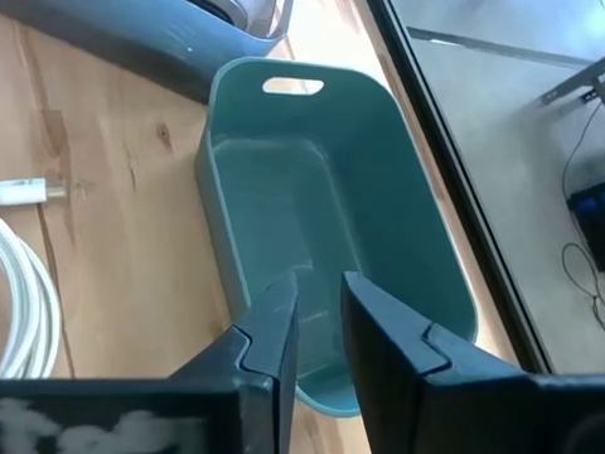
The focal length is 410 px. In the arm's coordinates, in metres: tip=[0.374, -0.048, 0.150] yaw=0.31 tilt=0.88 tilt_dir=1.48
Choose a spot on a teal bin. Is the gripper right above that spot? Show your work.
Teal bin: at (316, 215)
Going straight down, the gripper lands at: (189, 358)
Offset right in the picture ≈ 0.089 m
Offset up in the picture ≈ 0.113 m
Picture right, in the arm's axes = (cos(yaw), sin(yaw)) = (cos(0.31), sin(0.31)) = (0.952, 0.305)
Picture up, in the arm's axes = (-sin(yaw), cos(yaw)) = (-0.305, 0.952)
Move = offset right × picture right + offset up × picture up = 0.089 × (0.952, 0.305) + 0.113 × (-0.305, 0.952) = (0.050, 0.135) m
Goal = tip + move = (0.374, -0.048) + (0.050, 0.135) = (0.424, 0.087) m
Distance to move = √(0.050² + 0.135²) = 0.144 m
Lined up (within 0.02 m)? 0.144 ≥ 0.02, so no
